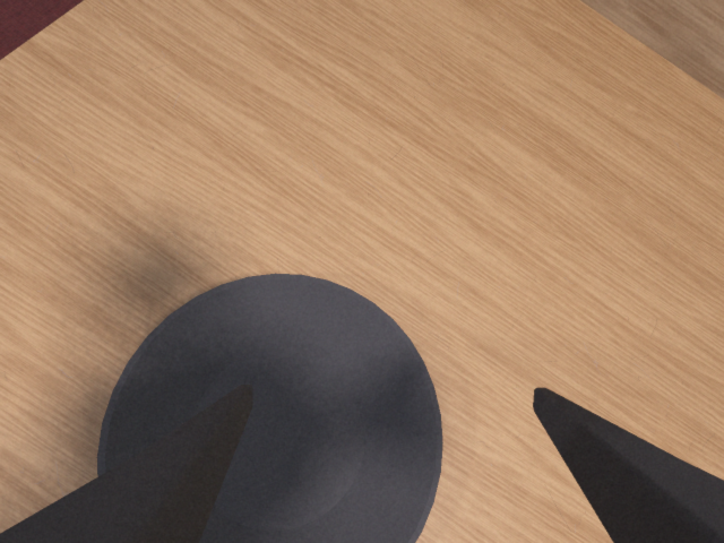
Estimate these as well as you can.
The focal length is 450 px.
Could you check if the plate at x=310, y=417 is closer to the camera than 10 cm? no
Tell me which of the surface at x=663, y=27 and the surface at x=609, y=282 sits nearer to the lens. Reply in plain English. Going with the surface at x=609, y=282.
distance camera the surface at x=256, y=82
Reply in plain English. That's 28.9 cm.
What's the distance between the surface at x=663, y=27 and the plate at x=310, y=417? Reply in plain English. Looks like 50.7 cm.
